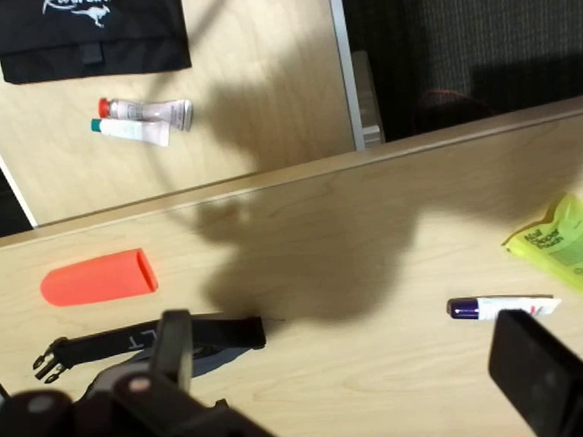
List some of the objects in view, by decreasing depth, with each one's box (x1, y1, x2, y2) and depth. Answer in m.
- black buckle strap: [33, 317, 266, 384], 0.506 m
- small paint tube: [91, 119, 170, 146], 0.504 m
- small paint tube: [98, 98, 193, 131], 0.487 m

